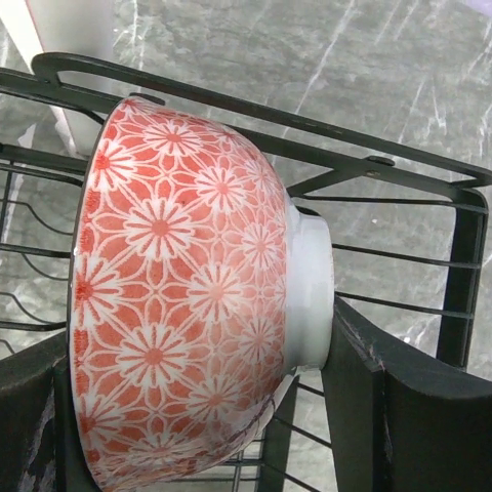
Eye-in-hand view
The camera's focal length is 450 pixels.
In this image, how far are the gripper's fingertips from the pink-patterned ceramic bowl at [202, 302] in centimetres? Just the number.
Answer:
5.5
